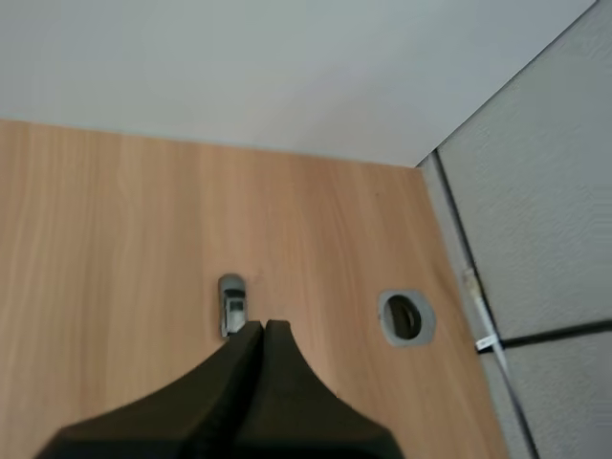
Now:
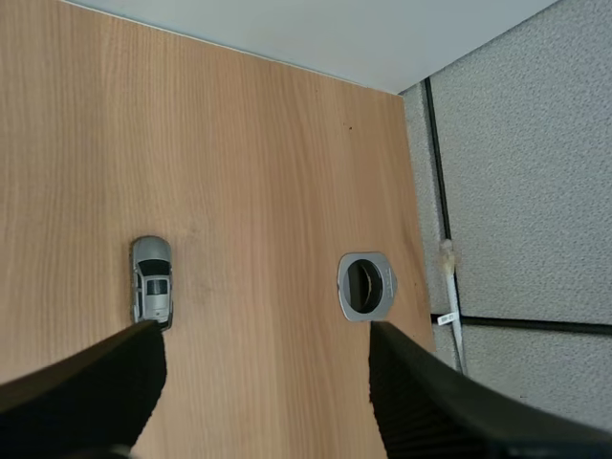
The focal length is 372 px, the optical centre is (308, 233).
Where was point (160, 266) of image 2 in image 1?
[238, 292]
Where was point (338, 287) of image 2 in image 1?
[380, 317]
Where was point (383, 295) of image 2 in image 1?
[424, 326]
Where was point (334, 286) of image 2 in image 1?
[375, 316]
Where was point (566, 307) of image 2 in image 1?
[583, 310]
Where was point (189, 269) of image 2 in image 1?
[259, 298]
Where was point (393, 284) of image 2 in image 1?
[432, 316]
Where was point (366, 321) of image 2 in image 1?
[408, 346]
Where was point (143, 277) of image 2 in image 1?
[228, 299]
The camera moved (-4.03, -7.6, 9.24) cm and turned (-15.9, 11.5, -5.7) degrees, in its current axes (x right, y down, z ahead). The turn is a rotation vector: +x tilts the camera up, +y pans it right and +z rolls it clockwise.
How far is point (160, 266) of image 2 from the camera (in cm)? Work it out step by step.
Match in image 1: (238, 292)
Lens distortion: small
Without the rotation = (238, 292) rotated by (15.9, -11.5, 5.7) degrees = (156, 177)
Parallax in y = 177 - 266 = -89 px
Pixels from centre = 177 - 233 = -56 px
Depth = (focal length * move down - pixels from centre * move ahead) / parallax = (372 * (-7.6) - (-56) * 9.24) / (-89) = (-2827.2 - (-517.44)) / (-89) = -2309.76 / (-89) = 26.0 cm
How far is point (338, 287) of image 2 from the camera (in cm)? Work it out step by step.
Match in image 1: (380, 317)
Lens distortion: small
Without the rotation = (380, 317) rotated by (15.9, -11.5, 5.7) degrees = (300, 214)
Parallax in y = 214 - 287 = -73 px
Pixels from centre = 214 - 233 = -19 px
Depth = (focal length * move down - pixels from centre * move ahead) / parallax = (372 * (-7.6) - (-19) * 9.24) / (-73) = (-2827.2 - (-175.56)) / (-73) = -2651.64 / (-73) = 36.3 cm
